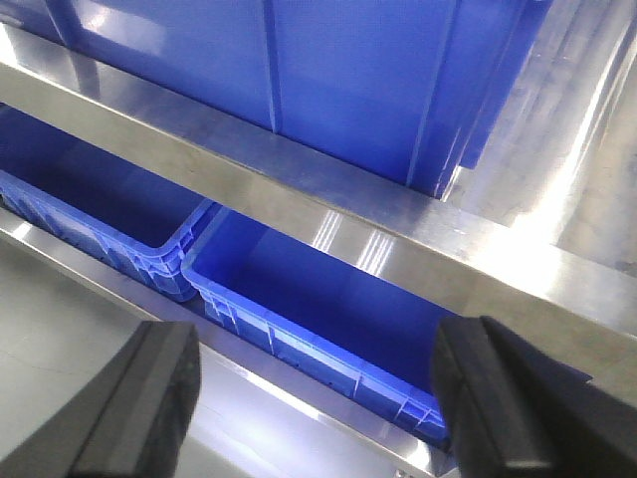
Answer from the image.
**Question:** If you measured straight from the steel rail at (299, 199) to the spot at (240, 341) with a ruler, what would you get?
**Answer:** 50.1 cm.

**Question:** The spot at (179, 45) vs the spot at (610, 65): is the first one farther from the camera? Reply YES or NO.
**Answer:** NO.

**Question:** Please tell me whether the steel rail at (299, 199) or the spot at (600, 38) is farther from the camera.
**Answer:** The spot at (600, 38).

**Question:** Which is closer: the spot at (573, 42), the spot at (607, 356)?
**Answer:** The spot at (607, 356).

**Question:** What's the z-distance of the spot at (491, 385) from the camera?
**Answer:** 9.3 cm.

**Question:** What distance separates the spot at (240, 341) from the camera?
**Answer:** 76.6 cm.

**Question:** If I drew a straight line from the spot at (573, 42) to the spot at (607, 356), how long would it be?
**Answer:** 30.7 cm.

